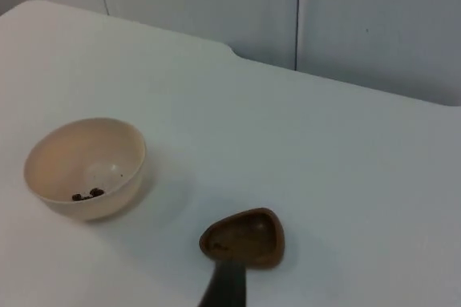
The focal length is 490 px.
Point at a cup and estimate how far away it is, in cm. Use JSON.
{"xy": [244, 237], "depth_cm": 55.6}
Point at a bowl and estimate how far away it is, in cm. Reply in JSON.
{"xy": [87, 165], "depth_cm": 65.9}
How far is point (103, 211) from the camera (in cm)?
56.6
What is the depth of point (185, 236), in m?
0.58
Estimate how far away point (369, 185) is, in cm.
61.2
